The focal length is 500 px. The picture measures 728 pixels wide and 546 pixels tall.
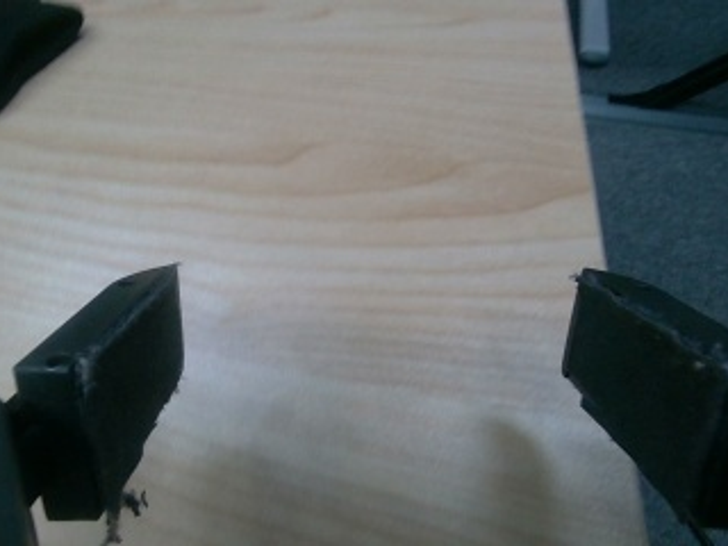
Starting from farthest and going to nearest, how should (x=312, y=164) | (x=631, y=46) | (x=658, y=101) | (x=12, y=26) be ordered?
(x=631, y=46)
(x=658, y=101)
(x=12, y=26)
(x=312, y=164)

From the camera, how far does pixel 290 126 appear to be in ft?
0.642

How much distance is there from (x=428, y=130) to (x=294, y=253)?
0.078 meters

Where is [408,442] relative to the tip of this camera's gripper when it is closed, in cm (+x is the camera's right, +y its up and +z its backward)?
(1.1, -3.6, -1.4)

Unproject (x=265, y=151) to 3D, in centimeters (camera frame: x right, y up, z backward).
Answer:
(-3.8, 4.6, -18.6)

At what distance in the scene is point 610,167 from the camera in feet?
3.496

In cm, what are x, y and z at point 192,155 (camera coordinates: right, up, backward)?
(-6.6, 4.5, -18.3)

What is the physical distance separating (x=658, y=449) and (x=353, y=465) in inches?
2.68

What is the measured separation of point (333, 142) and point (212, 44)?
0.288 ft

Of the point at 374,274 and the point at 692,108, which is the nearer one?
the point at 374,274

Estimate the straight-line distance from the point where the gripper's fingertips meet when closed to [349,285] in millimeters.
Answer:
41

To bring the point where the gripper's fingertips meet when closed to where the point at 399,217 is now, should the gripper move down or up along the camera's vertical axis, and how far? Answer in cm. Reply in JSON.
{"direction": "up", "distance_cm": 2.5}

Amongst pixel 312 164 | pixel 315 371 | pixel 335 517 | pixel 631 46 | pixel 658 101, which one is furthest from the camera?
pixel 631 46

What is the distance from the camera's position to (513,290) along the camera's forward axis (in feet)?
0.507

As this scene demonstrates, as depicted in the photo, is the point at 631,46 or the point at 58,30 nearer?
the point at 58,30

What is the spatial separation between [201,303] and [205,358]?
0.060 feet

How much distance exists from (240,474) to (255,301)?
5.0 centimetres

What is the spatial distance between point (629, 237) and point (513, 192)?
0.899 m

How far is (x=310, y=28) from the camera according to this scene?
239 millimetres

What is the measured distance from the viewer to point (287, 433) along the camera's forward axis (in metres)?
0.125

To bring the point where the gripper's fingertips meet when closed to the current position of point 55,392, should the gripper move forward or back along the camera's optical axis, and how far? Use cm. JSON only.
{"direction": "back", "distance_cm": 5.3}

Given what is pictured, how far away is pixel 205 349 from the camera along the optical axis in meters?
0.138

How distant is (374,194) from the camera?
17.5 cm

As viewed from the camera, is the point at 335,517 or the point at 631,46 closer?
the point at 335,517

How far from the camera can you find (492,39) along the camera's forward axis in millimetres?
237

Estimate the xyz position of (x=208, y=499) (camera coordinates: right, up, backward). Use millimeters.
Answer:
(-37, -54, -115)

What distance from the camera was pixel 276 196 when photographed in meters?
0.173
